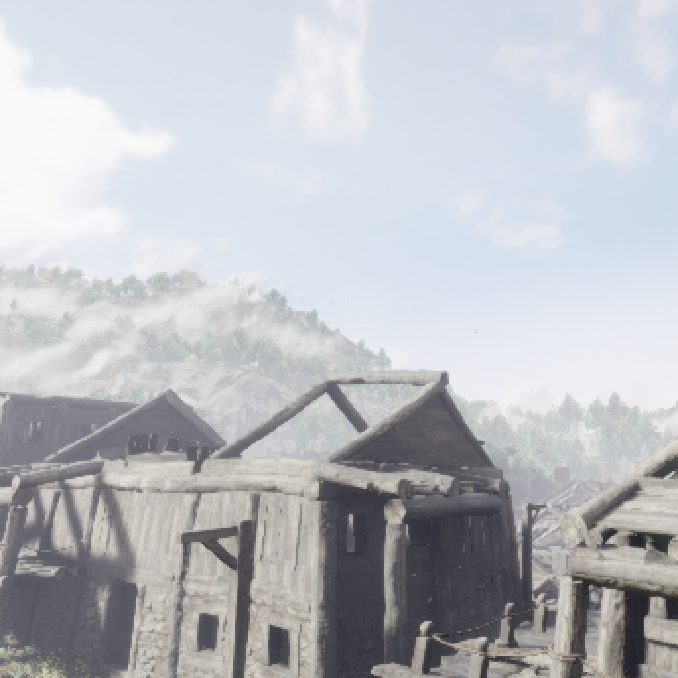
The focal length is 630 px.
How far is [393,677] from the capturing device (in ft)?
32.2

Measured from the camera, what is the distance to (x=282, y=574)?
589 inches

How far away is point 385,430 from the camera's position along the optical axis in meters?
16.7

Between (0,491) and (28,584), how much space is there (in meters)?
4.09

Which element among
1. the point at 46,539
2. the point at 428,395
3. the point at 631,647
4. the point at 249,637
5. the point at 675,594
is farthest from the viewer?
the point at 46,539

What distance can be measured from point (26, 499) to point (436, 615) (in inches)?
475

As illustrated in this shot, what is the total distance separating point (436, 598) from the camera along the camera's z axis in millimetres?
17071

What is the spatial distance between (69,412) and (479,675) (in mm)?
25600

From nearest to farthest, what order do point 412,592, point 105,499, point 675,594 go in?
point 675,594, point 412,592, point 105,499

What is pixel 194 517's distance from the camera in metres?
17.6

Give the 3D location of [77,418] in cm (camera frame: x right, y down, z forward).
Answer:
(-1121, 374, 3059)

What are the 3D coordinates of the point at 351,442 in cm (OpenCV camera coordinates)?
(46, 268, 1596)

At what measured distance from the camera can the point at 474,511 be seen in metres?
15.4

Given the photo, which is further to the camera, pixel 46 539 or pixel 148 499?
pixel 46 539

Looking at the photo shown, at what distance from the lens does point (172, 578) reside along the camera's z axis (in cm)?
1743

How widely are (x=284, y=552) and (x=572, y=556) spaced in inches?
328

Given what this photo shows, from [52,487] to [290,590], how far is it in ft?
37.9

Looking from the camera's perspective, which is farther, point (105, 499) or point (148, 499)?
point (105, 499)

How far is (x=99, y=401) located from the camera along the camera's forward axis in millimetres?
31568

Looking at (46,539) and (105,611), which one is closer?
(105,611)

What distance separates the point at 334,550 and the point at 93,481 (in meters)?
9.91

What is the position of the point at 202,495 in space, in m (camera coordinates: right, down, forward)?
(-3.47, 4.30, 17.72)

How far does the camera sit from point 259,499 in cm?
1613
